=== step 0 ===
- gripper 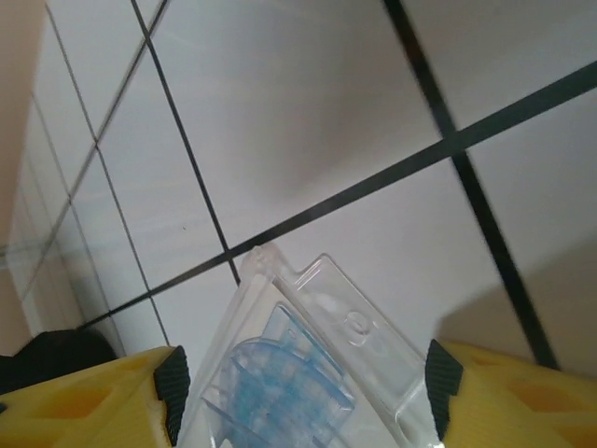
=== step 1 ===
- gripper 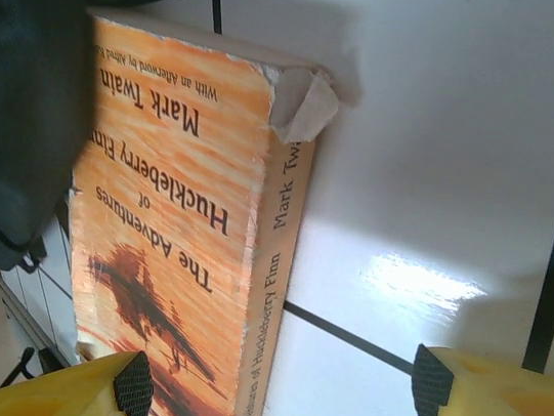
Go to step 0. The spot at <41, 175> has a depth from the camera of 36 centimetres.
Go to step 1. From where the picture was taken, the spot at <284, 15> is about 11 centimetres away.
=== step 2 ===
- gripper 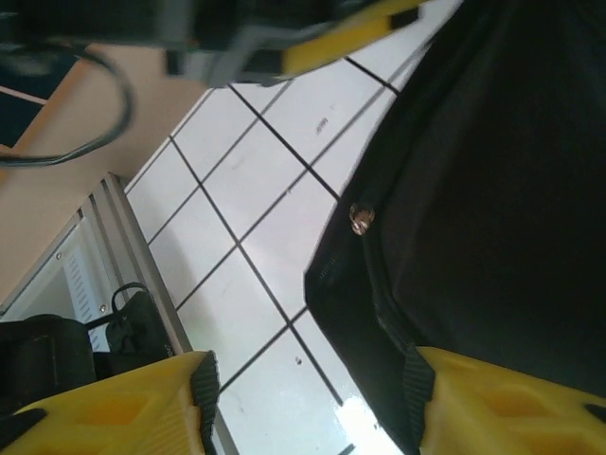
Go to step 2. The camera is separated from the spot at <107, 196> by 51 centimetres.
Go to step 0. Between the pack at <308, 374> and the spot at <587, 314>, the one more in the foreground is the spot at <587, 314>.
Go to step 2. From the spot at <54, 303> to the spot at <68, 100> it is 27 centimetres.
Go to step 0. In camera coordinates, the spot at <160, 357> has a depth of 8 centimetres.
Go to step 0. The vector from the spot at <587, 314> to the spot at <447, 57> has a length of 6 centimetres.
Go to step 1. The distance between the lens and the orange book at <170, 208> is 13 centimetres.
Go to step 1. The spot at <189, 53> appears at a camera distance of 11 centimetres.
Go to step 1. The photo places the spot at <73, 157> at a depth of 16 centimetres.
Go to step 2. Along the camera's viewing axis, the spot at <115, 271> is 45 centimetres out.
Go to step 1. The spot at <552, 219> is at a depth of 8 centimetres.
